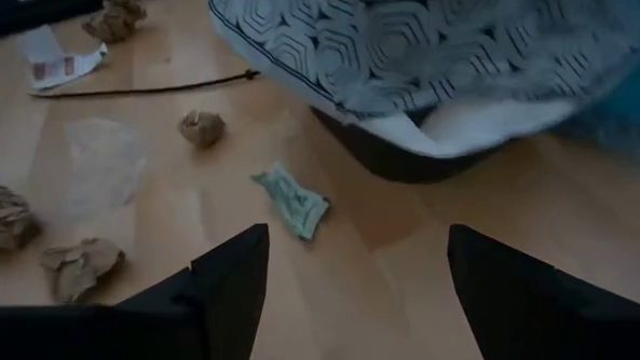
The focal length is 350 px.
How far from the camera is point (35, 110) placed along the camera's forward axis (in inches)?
13.77

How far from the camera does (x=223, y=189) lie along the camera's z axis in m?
0.24

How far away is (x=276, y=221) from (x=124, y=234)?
101mm

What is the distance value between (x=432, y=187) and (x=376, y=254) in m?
0.06

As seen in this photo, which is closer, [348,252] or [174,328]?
[174,328]

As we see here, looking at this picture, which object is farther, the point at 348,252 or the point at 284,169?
the point at 284,169

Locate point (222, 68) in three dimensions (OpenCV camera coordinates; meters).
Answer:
(-0.098, -0.113, 0.354)

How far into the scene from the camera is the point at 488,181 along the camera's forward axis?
0.21m

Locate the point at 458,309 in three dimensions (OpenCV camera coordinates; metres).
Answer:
(0.066, 0.062, 0.166)

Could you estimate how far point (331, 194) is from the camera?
0.737 ft

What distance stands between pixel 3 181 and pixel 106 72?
15.7cm

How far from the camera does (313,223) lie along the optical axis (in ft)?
0.67

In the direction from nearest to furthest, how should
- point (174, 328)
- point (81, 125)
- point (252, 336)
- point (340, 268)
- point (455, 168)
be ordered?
point (174, 328) < point (252, 336) < point (340, 268) < point (455, 168) < point (81, 125)

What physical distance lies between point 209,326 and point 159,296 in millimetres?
11

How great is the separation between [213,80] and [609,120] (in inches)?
12.43

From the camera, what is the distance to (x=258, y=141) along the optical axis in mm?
269

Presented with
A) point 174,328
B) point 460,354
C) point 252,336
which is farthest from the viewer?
point 460,354

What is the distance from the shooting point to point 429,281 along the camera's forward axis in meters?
0.18

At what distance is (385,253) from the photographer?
0.628ft

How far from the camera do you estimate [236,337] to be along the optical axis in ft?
0.26

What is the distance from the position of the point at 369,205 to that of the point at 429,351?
0.09 m

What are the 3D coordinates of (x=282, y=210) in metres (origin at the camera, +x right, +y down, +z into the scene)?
(-0.023, 0.019, 0.214)
